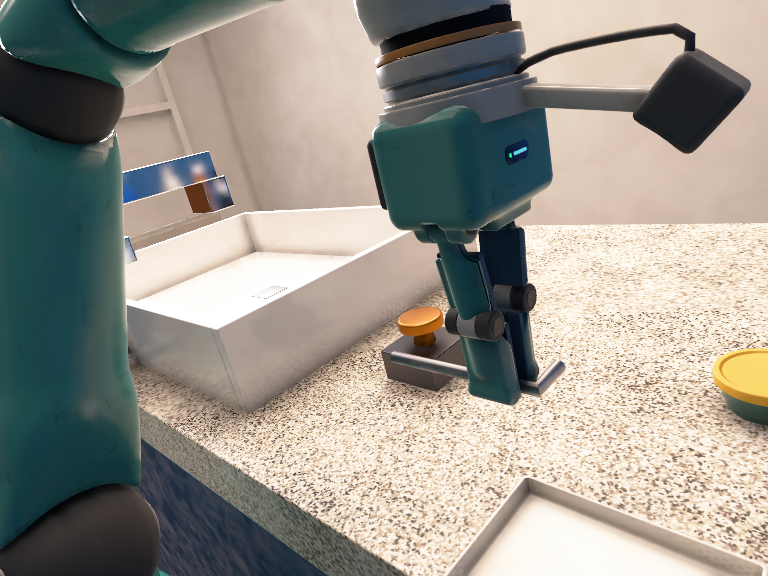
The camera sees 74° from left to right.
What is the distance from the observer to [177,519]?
0.860m

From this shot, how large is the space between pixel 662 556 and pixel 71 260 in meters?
0.430

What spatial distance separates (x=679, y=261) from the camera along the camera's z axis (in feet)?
2.514

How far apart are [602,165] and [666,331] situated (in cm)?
239.0

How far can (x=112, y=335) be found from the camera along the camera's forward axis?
355mm

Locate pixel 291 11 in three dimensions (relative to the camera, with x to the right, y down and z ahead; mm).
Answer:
(-688, -2056, 3784)

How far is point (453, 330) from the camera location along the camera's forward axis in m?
0.250

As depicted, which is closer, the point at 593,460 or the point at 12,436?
the point at 12,436

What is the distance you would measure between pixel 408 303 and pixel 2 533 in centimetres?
59.4

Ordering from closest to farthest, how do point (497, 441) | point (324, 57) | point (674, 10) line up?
point (497, 441)
point (674, 10)
point (324, 57)

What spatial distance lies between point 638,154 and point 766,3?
751 millimetres

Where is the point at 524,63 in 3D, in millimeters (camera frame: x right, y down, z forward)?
(55, -88, 199)

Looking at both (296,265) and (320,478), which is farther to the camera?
(296,265)

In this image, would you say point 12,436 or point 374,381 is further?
point 374,381

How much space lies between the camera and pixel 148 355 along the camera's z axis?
0.821 m

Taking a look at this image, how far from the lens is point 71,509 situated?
344 mm

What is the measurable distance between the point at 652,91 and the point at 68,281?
337 mm

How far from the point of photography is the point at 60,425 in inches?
12.91

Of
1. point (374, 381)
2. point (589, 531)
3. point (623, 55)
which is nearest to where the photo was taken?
point (589, 531)

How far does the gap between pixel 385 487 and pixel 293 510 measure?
0.297 ft

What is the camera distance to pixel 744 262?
2.342 ft

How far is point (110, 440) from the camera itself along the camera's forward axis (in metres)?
0.360

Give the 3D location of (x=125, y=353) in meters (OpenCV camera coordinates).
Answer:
(-0.189, 0.048, 0.373)
